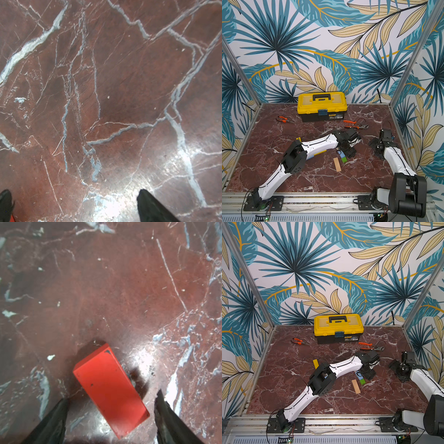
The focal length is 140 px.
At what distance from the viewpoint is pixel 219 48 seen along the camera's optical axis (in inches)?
5.30

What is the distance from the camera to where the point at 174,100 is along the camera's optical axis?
0.14m

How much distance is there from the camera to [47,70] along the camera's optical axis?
5.54 inches

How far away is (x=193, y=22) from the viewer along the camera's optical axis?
13.3 cm

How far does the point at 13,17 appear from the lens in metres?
0.14

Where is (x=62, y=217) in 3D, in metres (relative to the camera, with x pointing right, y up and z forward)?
(-0.055, -0.115, 0.154)

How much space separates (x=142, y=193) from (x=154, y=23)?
123 millimetres

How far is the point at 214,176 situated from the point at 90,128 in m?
0.11

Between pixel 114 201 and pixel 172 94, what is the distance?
0.11 metres

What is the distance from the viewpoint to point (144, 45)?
5.35 inches

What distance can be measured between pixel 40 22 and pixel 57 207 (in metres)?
0.19

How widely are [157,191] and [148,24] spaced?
0.453 feet

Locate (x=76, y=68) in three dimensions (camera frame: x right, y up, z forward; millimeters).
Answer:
(-35, 40, 139)

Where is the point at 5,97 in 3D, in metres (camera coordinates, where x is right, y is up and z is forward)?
(-0.124, 0.016, 0.145)

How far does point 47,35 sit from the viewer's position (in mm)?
138

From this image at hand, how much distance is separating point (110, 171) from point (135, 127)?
4.9cm

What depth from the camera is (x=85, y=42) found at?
13.7cm

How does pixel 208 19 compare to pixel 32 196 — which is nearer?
pixel 208 19

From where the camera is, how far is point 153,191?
14.6cm
